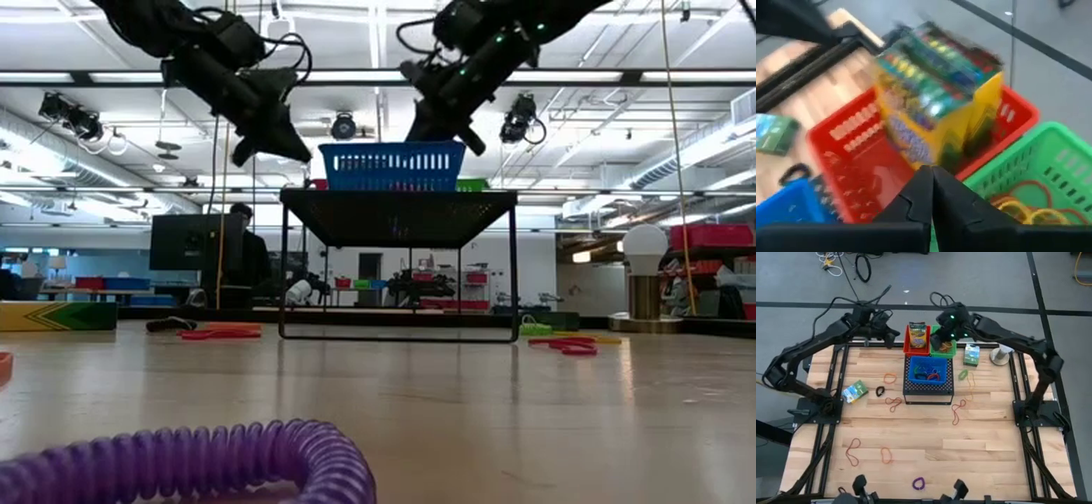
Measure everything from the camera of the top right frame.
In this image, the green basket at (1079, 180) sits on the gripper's right.
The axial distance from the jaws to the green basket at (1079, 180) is 0.045 metres.
